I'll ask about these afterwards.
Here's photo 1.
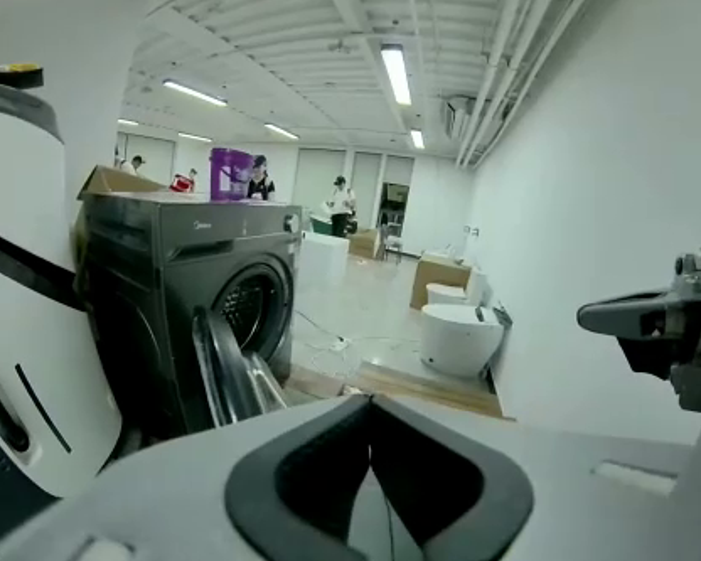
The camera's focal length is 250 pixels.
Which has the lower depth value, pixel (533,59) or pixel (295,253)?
pixel (295,253)
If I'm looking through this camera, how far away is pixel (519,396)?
4.2 feet
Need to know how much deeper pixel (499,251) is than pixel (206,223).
6.2 feet
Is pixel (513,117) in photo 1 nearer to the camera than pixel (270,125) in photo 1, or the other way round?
pixel (513,117) in photo 1
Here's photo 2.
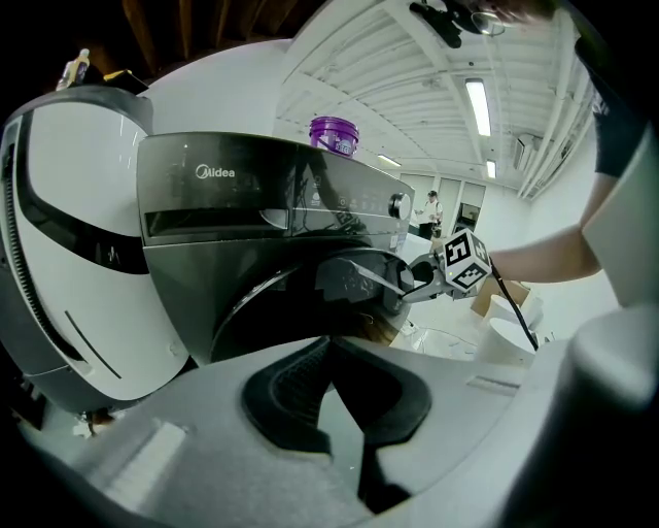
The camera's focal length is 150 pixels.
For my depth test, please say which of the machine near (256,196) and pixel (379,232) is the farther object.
pixel (379,232)
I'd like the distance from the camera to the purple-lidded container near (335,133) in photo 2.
1.2 feet
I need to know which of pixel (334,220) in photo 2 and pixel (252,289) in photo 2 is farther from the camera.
pixel (334,220) in photo 2
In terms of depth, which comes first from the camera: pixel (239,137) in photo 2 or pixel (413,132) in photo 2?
pixel (239,137) in photo 2
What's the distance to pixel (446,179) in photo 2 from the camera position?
13.8 feet
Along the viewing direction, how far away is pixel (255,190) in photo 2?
0.6 feet
